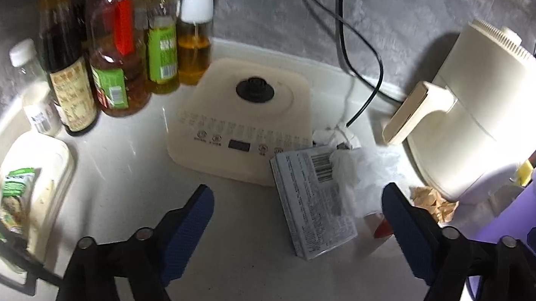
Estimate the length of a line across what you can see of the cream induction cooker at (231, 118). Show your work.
Real size ≈ 16.8 cm
Opposite edges: (184, 107), (311, 137)
Apparent size = √((311 − 184)² + (137 − 107)²) = 130 px
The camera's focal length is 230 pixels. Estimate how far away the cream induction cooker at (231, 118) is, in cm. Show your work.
Depth = focal length × real size ÷ apparent size = 230 × 16.8 ÷ 130 = 29.7 cm
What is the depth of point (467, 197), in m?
0.286
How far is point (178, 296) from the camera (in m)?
0.141
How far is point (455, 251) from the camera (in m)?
0.057
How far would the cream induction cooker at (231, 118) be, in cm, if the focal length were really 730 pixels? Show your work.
Depth = focal length × real size ÷ apparent size = 730 × 16.8 ÷ 130 = 94.3 cm
